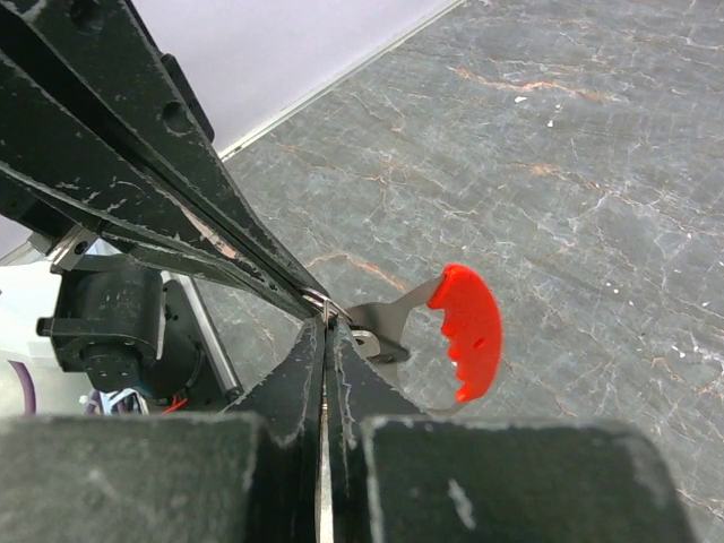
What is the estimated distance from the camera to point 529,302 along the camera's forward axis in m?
0.393

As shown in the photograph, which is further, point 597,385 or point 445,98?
point 445,98

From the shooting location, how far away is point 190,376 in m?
0.417

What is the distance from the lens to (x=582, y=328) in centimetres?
37.2

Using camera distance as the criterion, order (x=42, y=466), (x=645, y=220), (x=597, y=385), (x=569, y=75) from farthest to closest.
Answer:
(x=569, y=75), (x=645, y=220), (x=597, y=385), (x=42, y=466)

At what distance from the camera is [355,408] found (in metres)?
0.080

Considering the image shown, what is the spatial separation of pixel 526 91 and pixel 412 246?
21.0 centimetres

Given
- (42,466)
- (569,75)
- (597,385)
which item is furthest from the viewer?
(569,75)

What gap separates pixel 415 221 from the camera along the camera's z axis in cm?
46.3

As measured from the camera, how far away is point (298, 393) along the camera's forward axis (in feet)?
0.286

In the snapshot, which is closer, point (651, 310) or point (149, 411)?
point (651, 310)

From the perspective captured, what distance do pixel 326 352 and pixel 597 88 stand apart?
1.576ft

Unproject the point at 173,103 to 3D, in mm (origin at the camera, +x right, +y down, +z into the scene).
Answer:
(-51, -46, 130)

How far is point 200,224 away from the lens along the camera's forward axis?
14.1cm

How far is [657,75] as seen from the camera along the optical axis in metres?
0.473

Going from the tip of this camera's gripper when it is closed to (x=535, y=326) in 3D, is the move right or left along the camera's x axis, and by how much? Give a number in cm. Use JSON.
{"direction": "right", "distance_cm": 14.3}

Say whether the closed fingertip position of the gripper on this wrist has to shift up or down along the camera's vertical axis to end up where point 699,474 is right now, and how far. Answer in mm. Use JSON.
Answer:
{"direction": "down", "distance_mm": 107}

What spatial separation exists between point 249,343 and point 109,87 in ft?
1.143

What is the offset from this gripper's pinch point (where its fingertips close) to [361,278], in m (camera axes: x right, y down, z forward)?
(0.010, -0.010, 0.297)

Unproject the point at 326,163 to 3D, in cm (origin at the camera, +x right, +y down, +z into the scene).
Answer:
(-4.0, -11.8, 53.4)

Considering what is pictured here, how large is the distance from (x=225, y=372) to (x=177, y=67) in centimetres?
32.3

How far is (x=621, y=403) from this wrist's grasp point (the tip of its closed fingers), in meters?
0.276

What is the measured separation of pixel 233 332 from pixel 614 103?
0.416 meters

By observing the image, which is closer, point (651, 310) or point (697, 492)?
point (697, 492)

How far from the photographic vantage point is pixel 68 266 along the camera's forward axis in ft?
0.579

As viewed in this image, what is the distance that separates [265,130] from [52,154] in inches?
19.87

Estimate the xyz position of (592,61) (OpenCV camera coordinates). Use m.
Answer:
(0.230, -0.211, 0.505)
